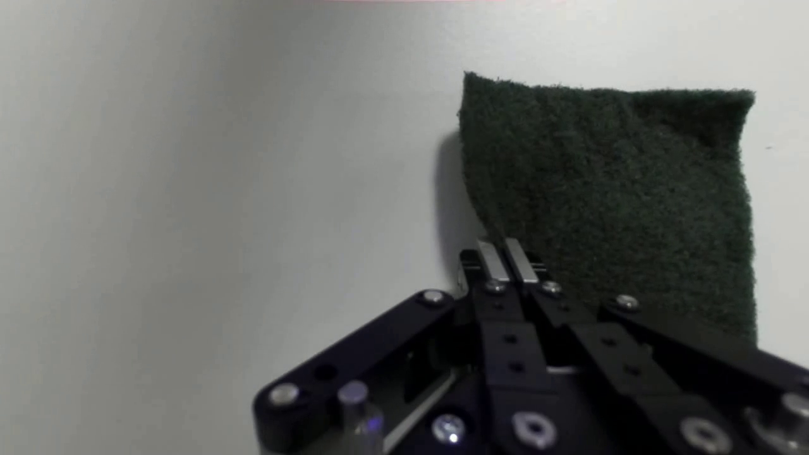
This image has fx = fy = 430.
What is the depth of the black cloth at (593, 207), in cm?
17.3
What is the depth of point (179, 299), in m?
0.172
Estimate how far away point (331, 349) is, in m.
0.099
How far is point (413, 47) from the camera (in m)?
0.179
